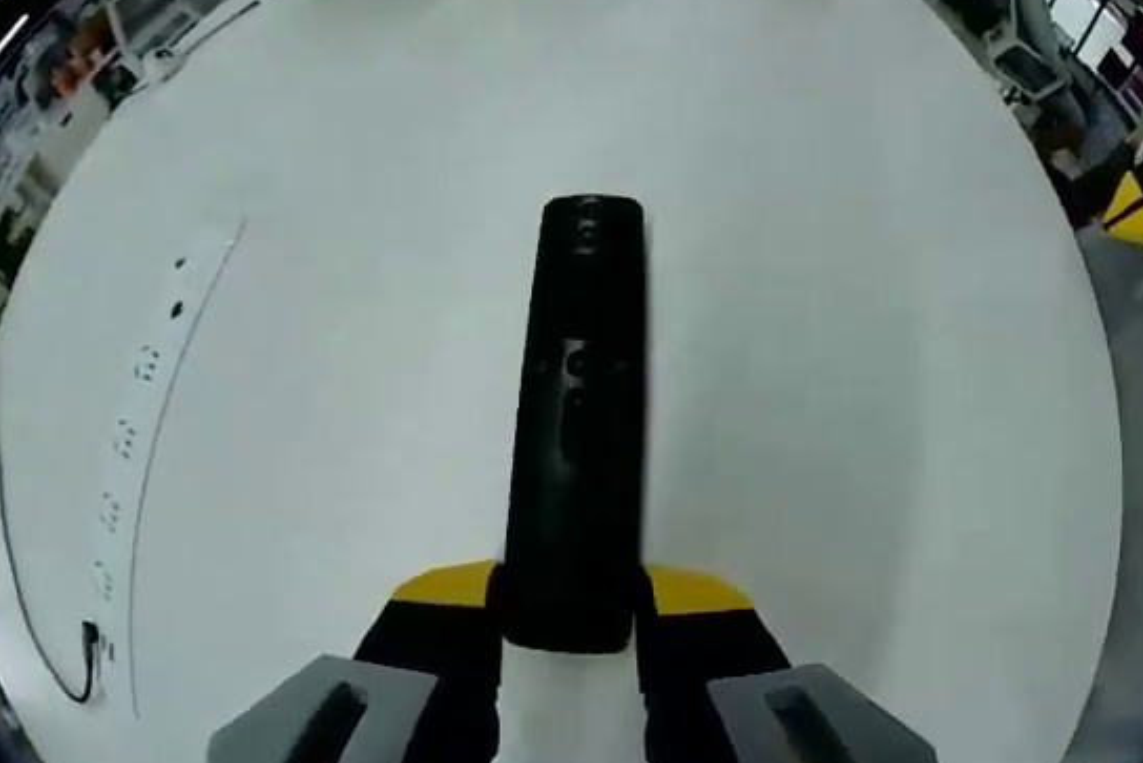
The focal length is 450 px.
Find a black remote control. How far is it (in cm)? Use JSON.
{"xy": [576, 413], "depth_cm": 12.2}
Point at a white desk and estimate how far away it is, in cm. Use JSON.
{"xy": [868, 286], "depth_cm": 16.2}
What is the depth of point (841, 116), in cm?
20.5
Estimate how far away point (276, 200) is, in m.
0.190
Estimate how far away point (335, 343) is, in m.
0.158
